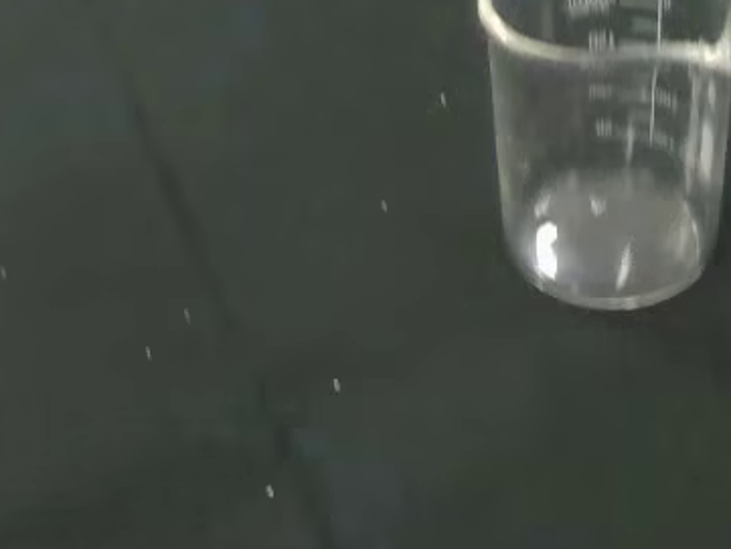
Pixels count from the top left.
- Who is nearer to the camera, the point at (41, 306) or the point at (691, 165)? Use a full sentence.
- For the point at (41, 306) versus the point at (691, 165), closer to the camera is the point at (691, 165).
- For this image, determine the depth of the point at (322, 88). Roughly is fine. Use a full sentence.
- From where the picture was taken, the point at (322, 88) is about 48 centimetres away.
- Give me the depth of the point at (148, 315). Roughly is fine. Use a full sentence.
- From where the picture was taken, the point at (148, 315) is about 41 centimetres away.
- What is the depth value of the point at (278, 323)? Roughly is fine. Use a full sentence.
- The camera sees the point at (278, 323) at a depth of 40 centimetres.
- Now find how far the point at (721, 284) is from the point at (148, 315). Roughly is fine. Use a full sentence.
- The point at (148, 315) and the point at (721, 284) are 18 centimetres apart.
